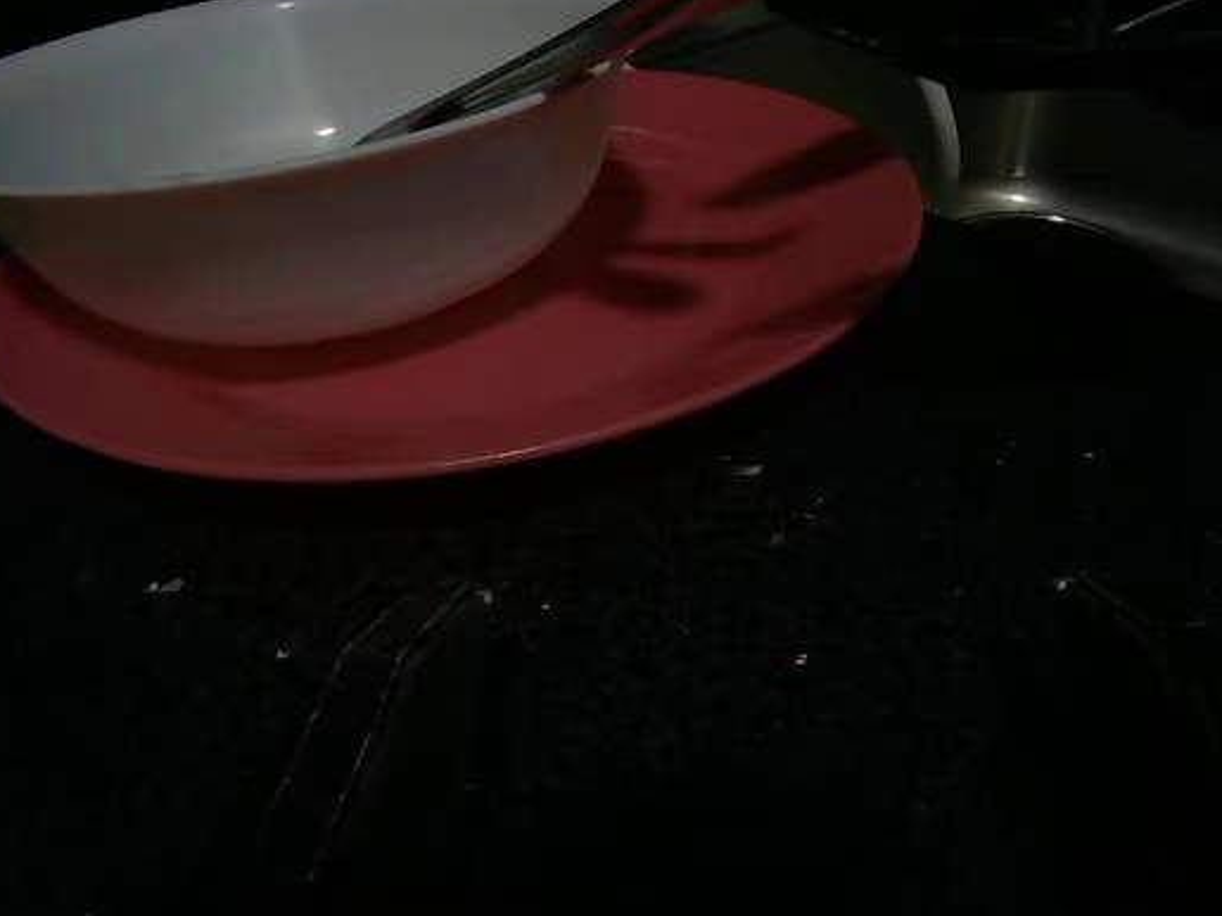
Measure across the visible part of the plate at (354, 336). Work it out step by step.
Real size ≈ 18.5 cm
Edges: (47, 430), (909, 168)
Size in pixels = √((909 - 47)² + (430 - 168)²) = 901 px
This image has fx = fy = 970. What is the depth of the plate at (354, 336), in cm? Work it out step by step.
Distance from the camera = focal length · real size / size in pixels = 970 · 18.5 / 901 = 19.9 cm
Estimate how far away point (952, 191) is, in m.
0.261
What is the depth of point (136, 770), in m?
0.129
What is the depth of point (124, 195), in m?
0.149
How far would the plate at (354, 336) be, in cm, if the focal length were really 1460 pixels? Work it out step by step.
Distance from the camera = focal length · real size / size in pixels = 1460 · 18.5 / 901 = 30.0 cm
